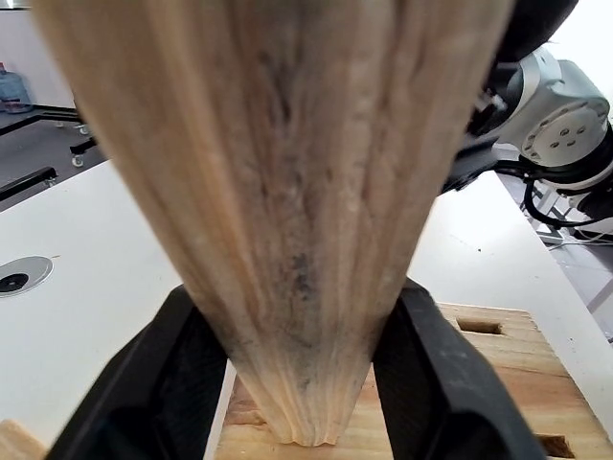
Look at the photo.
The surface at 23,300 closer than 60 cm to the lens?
Yes.
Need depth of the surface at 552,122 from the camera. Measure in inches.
Approximately 7.9 in.
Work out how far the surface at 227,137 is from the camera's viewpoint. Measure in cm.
Approximately 3.8 cm.
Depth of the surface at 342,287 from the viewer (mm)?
Approximately 56 mm.
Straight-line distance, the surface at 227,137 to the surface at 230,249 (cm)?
Approximately 1.9 cm.
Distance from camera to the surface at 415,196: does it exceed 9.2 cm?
No.
